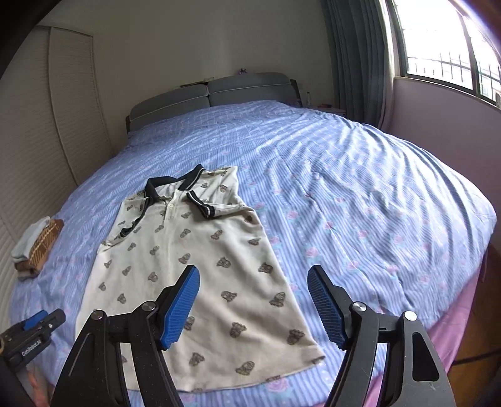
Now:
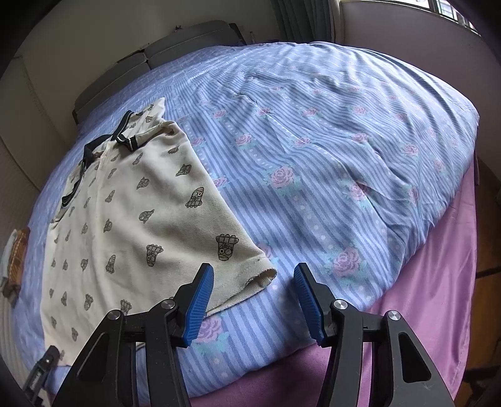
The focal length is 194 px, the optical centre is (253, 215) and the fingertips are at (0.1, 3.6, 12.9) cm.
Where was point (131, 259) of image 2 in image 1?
[214, 327]
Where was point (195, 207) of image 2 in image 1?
[277, 306]
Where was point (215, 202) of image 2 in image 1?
[293, 308]
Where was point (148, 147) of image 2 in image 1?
[227, 226]
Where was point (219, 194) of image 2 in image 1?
[295, 301]
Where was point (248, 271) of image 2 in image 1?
[310, 354]
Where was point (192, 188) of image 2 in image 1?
[275, 290]
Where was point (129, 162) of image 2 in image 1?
[206, 232]
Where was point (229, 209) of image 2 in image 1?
[301, 314]
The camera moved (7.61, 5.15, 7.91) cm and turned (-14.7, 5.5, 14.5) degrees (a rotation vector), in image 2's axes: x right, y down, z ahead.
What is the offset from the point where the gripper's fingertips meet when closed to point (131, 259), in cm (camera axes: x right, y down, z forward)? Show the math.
In image 1: (214, 327)
Lens distortion: too large to triangulate
Depth ≈ 15.6 cm
Right of the camera ≈ -11.7 cm
Down from the camera ≈ 4.2 cm
From the fingertips = (right, down, depth) - fingertips = (-11.7, 4.2, 15.6) - (0.1, 3.6, 12.9) = (-11.8, 0.6, 2.7) cm
Is that point where the fingertips would close? no
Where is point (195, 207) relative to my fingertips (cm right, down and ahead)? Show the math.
In image 1: (277, 306)
Lens distortion: too large to triangulate
Depth ≈ 15.9 cm
Right of the camera ≈ -5.0 cm
Down from the camera ≈ -0.7 cm
From the fingertips = (right, down, depth) - fingertips = (-5.0, -0.7, 15.9) - (0.1, 3.6, 12.9) = (-5.1, -4.3, 3.0) cm
Is that point where the fingertips would close? no
